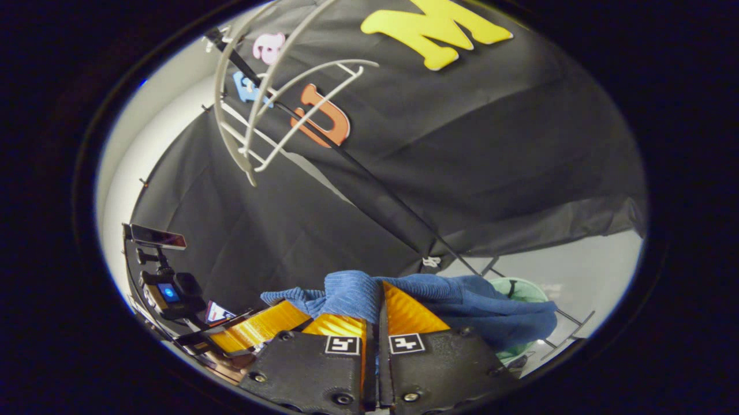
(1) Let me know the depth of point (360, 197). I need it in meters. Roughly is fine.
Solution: 0.97 metres
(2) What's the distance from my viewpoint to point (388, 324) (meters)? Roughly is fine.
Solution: 0.09 metres
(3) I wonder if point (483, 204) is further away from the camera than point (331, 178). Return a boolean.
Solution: false
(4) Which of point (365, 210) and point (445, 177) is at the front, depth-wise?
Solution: point (445, 177)
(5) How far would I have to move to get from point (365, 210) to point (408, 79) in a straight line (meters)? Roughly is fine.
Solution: 0.78 metres
